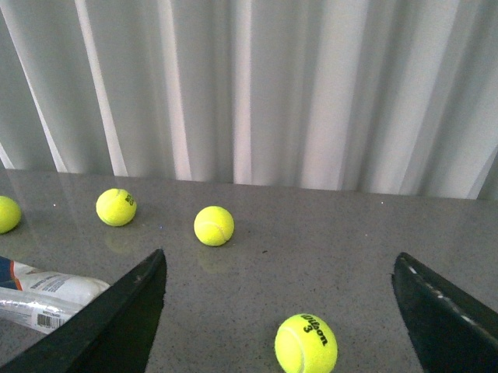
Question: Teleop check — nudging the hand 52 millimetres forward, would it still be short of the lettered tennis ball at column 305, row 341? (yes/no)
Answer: yes

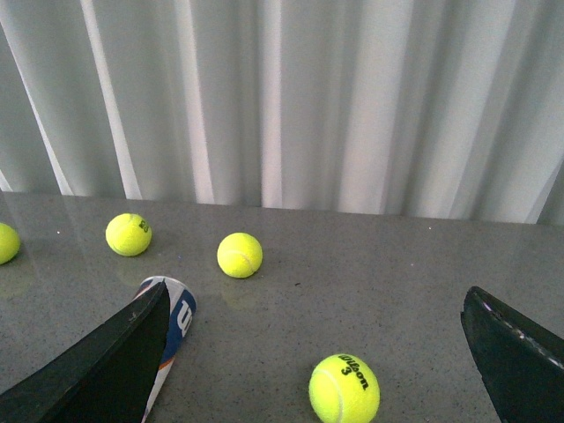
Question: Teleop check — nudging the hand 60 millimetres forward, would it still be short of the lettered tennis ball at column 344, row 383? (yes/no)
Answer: yes

